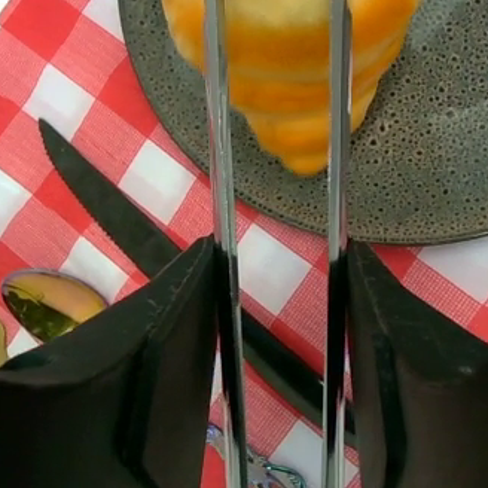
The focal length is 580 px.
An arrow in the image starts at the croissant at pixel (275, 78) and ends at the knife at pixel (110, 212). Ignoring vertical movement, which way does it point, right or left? Left.
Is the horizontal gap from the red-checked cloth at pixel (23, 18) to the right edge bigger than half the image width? Yes.
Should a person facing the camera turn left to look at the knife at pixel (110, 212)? No.
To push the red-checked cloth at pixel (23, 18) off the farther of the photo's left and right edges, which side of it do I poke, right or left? Left.
